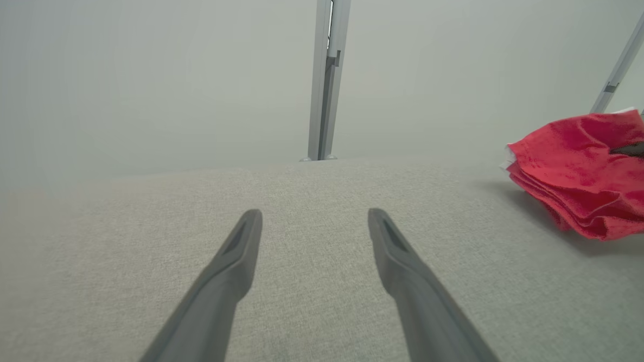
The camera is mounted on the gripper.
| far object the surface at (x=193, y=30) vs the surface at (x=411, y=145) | The surface at (x=411, y=145). |
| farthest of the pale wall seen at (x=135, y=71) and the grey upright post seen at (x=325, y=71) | The grey upright post. |
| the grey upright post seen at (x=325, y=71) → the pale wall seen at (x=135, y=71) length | 37 centimeters. |
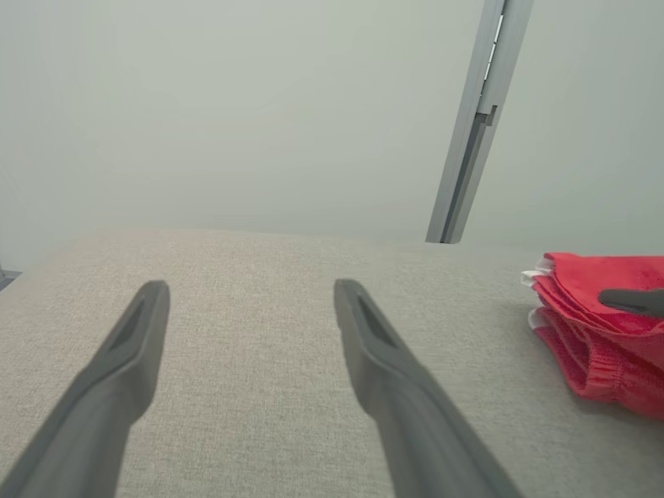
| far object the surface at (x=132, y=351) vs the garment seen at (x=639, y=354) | The garment seen at (x=639, y=354). |
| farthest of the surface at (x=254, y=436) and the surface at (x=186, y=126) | The surface at (x=186, y=126). |
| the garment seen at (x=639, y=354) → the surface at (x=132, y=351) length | 29 centimeters. |
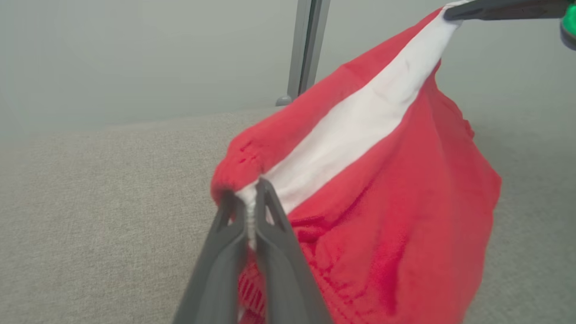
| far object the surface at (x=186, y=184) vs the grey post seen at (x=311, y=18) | The grey post seen at (x=311, y=18). |
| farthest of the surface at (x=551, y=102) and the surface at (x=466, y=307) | The surface at (x=551, y=102). |
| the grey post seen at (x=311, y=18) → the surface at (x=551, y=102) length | 41 centimeters. |
